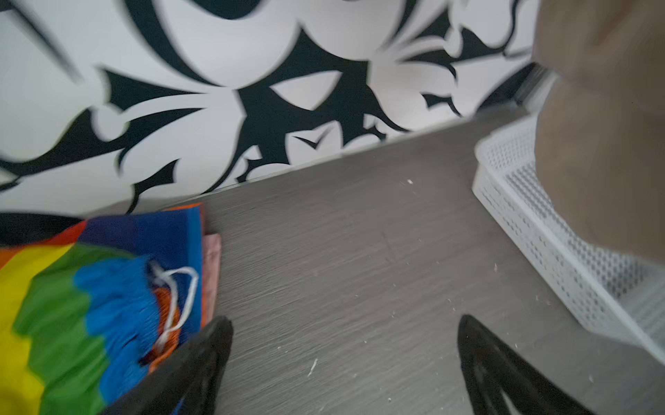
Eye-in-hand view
Prompt: Compute the distance from the fingertips to the white perforated basket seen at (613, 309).
(A) 40 centimeters
(B) 69 centimeters
(C) 23 centimeters
Response: A

Prompt: Figure out the distance from the fingertips to the white drawstring seen at (162, 275).
(A) 55 centimeters
(B) 31 centimeters
Response: B

